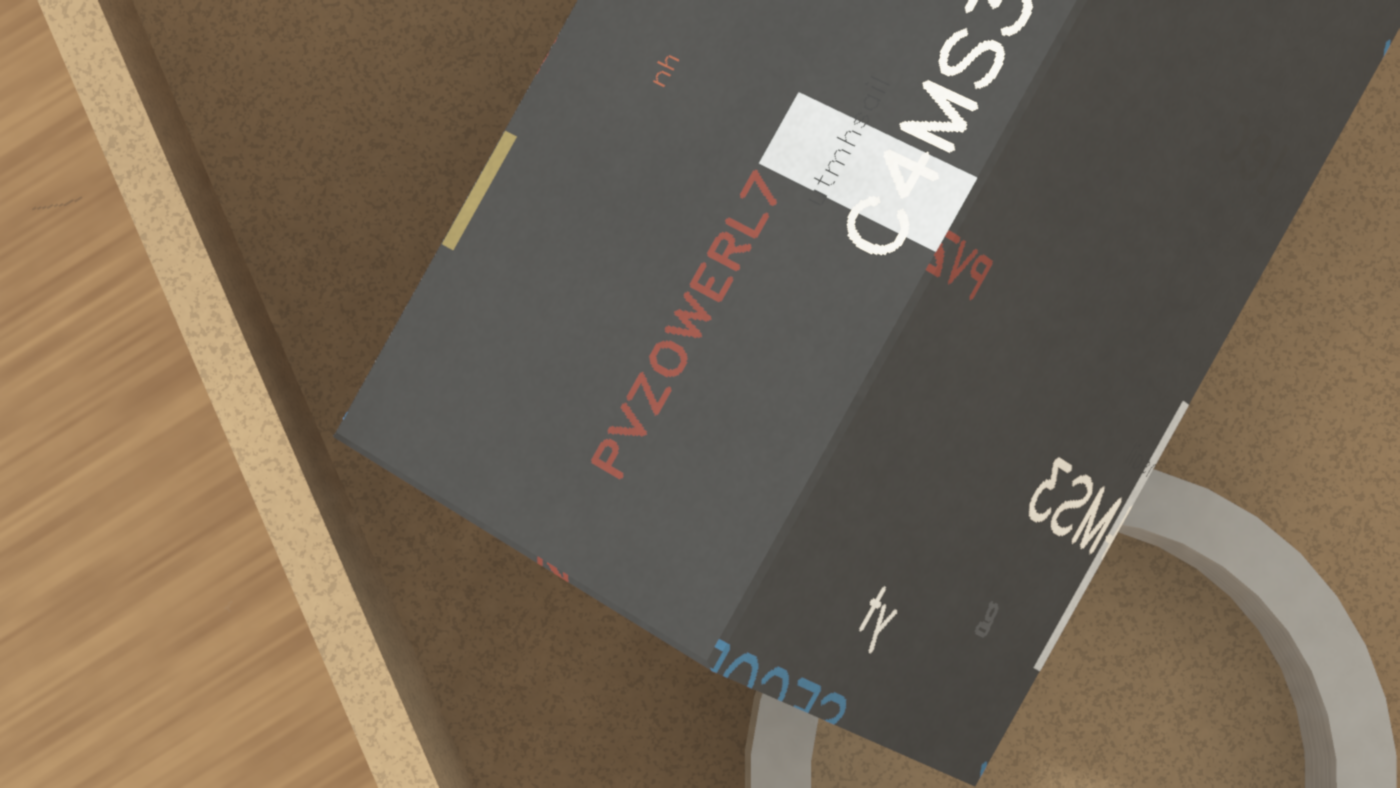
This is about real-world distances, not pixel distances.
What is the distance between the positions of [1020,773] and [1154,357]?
86 millimetres

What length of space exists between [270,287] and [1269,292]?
15.1cm

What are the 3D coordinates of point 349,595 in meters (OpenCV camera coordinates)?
(-0.046, 0.026, 0.465)

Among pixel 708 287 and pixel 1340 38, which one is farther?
pixel 1340 38

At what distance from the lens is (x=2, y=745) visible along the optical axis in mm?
537

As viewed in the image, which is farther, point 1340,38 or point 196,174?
point 196,174

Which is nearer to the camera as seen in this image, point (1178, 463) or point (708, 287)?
point (708, 287)

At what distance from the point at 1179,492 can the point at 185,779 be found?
155 mm

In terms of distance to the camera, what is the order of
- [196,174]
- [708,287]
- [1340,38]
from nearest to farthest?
[708,287]
[1340,38]
[196,174]

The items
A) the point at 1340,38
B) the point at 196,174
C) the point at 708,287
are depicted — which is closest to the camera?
the point at 708,287

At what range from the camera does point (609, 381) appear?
449 mm

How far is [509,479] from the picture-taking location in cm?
45.3

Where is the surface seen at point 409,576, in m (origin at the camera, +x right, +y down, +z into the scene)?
(-0.044, 0.027, 0.537)

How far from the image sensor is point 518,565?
0.537 m

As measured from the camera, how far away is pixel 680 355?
0.445 m

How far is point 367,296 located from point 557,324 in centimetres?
8.9

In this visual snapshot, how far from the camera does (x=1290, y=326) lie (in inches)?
21.34

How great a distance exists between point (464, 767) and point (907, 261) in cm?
13.8

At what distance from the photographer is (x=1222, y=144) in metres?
0.468

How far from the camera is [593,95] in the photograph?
0.464 meters

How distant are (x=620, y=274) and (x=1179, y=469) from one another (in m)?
0.123

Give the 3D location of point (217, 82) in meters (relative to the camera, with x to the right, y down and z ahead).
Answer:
(-0.073, -0.047, 0.541)

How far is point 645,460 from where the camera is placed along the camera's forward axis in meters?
0.443
